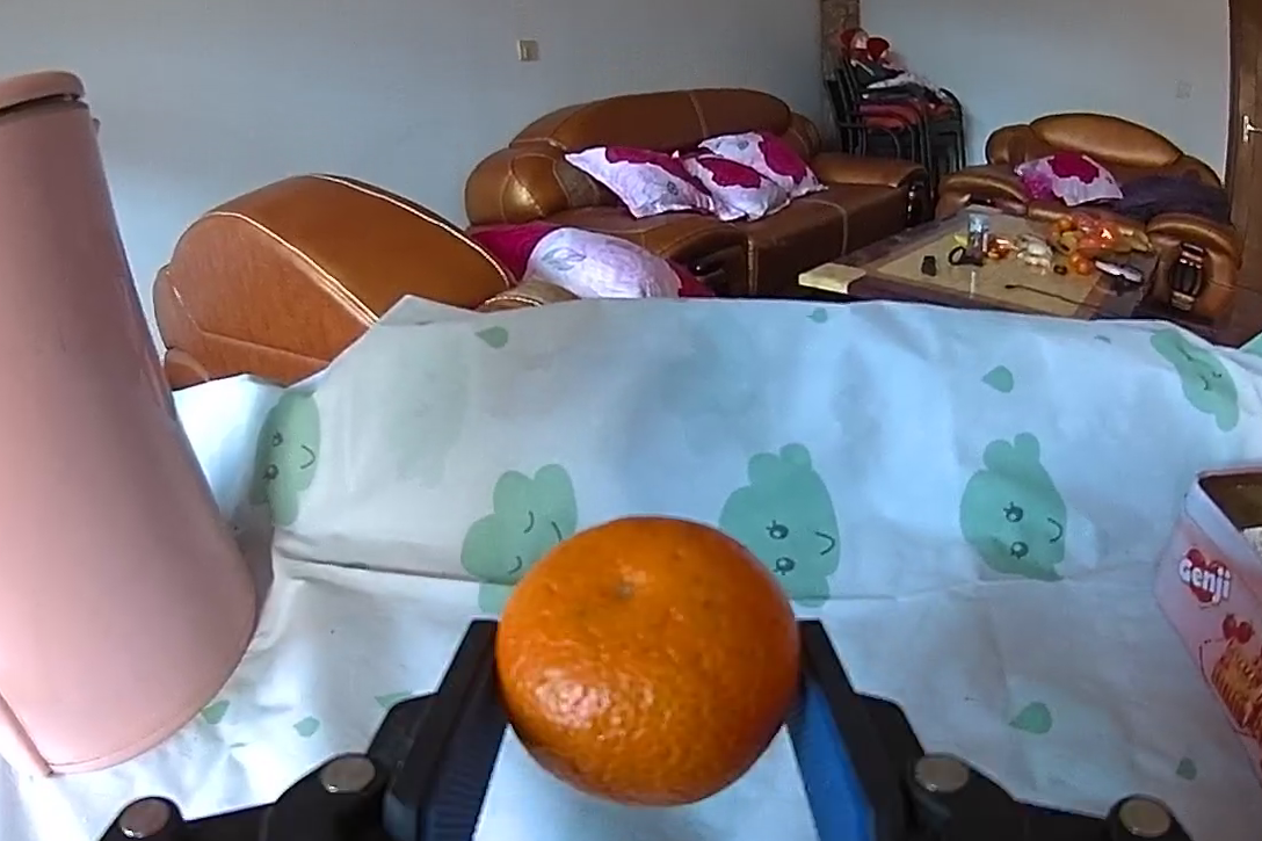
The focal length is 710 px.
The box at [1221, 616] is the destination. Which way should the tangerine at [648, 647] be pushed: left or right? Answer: right
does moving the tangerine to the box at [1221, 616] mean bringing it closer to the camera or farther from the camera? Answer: farther
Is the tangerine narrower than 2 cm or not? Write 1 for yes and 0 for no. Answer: 0
